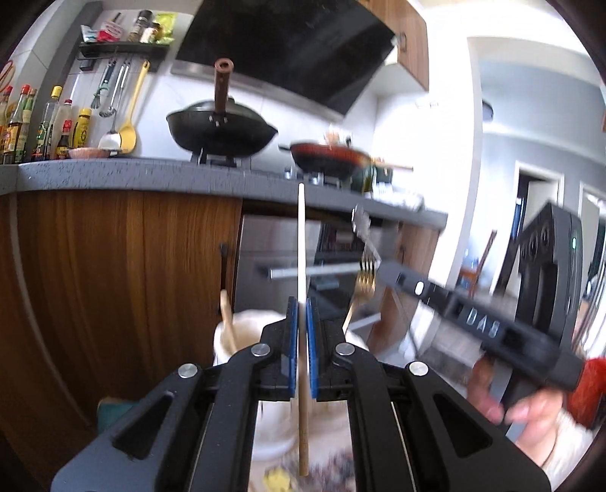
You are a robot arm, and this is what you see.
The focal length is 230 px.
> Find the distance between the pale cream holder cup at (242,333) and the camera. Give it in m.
0.194 m
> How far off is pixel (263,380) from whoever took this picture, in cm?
6.8 cm
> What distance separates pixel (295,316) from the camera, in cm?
10.4 cm
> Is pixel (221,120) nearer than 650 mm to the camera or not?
yes
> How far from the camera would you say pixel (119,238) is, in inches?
12.0 in
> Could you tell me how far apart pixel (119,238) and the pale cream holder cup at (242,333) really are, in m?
0.289 m
